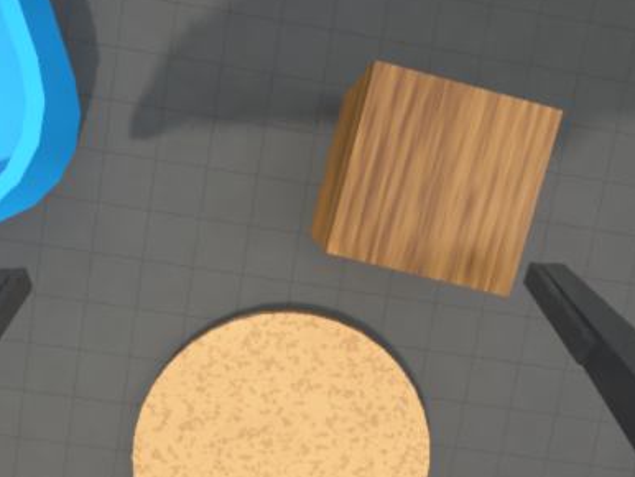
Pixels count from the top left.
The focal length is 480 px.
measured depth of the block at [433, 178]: 11.5 cm.
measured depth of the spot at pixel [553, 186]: 16.7 cm.
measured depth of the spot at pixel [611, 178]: 16.8 cm.
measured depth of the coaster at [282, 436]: 16.3 cm.
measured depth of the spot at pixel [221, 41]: 15.0 cm.
